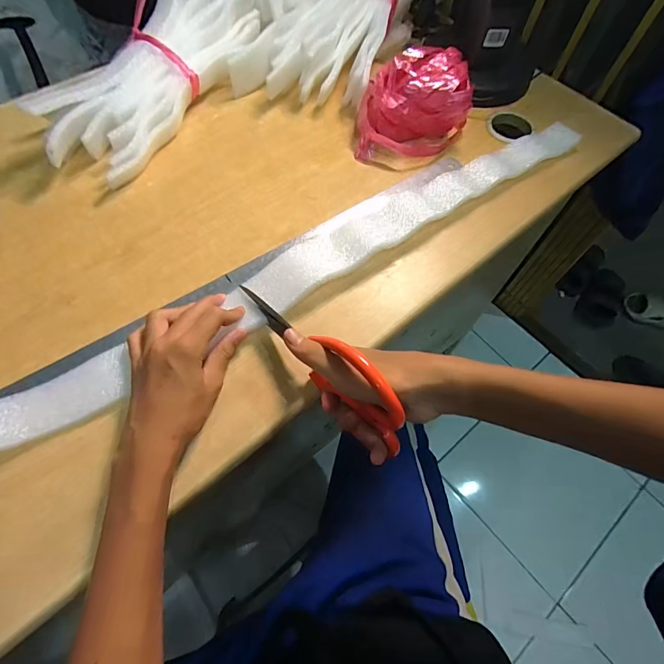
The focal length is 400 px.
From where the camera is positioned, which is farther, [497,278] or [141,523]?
[497,278]

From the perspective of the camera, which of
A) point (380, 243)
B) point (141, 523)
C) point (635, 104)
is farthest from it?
point (635, 104)

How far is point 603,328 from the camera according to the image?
4.303 feet

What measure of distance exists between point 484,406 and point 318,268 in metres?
0.205

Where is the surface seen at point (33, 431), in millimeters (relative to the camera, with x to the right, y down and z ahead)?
(-246, 82, 329)

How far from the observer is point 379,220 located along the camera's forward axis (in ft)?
1.424

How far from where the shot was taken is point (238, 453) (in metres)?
0.341

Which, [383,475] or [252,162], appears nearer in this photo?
[252,162]

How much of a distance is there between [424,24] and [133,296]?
0.605 metres

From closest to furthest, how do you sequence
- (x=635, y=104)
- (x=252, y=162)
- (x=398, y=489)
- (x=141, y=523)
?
(x=141, y=523)
(x=252, y=162)
(x=398, y=489)
(x=635, y=104)

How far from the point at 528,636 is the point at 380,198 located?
1.047m

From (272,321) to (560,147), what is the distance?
1.466 ft

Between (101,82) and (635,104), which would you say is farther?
(635,104)

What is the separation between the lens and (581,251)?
1033 millimetres

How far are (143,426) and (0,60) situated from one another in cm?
133.3

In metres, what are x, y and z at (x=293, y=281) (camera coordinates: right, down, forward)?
(-0.037, -0.050, 0.391)

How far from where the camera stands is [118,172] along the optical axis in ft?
1.503

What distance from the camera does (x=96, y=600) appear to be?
0.261 m

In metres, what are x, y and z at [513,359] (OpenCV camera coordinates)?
(0.605, 0.091, 1.331)

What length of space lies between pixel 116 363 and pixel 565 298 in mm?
1469

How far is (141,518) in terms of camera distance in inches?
10.95

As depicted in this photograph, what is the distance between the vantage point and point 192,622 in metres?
0.950

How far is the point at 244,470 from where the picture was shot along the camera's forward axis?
0.926 metres
